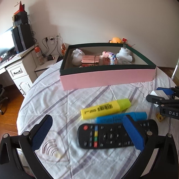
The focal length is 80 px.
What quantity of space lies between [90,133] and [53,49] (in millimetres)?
1346

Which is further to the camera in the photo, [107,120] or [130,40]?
[130,40]

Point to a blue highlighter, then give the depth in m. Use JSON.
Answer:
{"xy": [120, 117], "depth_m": 0.141}

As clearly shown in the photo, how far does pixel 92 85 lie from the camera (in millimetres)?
216

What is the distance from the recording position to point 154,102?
14.5 cm

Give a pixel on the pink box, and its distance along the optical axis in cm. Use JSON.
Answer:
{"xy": [107, 78], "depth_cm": 20.6}

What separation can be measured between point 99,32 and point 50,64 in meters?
0.853

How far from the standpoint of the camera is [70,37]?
1.073m

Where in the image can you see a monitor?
[5, 44]

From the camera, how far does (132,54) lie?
0.318 m

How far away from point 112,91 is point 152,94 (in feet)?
0.359

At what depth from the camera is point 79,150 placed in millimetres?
109

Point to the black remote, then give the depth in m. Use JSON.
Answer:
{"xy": [109, 136], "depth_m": 0.115}

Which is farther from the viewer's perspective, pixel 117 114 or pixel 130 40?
pixel 130 40

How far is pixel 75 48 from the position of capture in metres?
0.356

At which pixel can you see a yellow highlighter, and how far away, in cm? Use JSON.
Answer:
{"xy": [105, 108], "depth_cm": 15.5}

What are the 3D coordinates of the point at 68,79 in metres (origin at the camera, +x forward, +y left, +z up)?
(0.196, 0.049, 0.023)

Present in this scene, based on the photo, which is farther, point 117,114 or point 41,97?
point 41,97

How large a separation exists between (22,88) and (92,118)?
3.814 feet

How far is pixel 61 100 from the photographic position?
189 mm

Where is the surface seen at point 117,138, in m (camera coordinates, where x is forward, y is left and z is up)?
(0.112, -0.044, -0.076)

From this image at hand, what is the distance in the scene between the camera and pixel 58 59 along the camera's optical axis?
1122 millimetres
